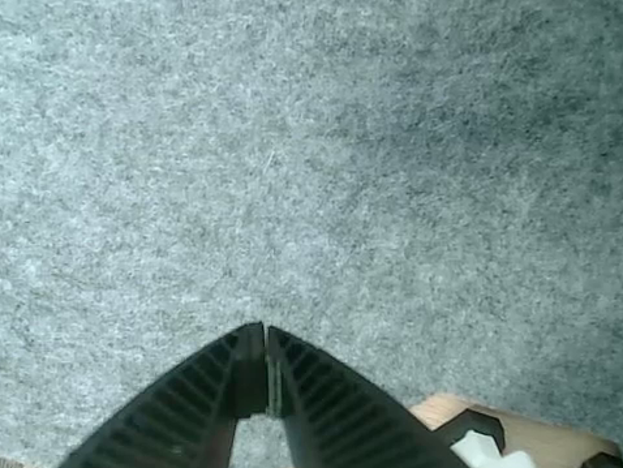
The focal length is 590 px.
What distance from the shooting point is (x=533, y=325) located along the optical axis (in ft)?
0.676

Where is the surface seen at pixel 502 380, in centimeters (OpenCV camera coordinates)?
(6.8, 5.2, 21.2)

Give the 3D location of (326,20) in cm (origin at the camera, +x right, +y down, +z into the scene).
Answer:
(0.4, -6.4, 17.8)

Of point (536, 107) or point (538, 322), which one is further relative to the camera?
point (538, 322)

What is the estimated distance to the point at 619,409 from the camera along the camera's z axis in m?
0.216

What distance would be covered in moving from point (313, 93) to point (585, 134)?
86mm

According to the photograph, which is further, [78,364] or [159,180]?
[78,364]

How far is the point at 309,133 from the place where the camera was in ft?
0.619

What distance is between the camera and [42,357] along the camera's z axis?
21.7 cm

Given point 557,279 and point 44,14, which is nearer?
point 44,14

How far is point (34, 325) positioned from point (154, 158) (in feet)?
0.259

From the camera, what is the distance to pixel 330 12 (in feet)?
0.582

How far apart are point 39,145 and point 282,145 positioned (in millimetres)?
80

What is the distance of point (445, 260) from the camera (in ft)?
0.655

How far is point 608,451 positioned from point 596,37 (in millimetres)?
151

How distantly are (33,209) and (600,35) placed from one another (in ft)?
0.621

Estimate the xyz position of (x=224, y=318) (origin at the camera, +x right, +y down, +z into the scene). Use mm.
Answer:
(-31, 30, 210)

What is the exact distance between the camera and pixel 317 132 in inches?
7.42

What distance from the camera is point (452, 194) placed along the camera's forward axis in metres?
0.193

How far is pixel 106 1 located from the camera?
0.585 ft
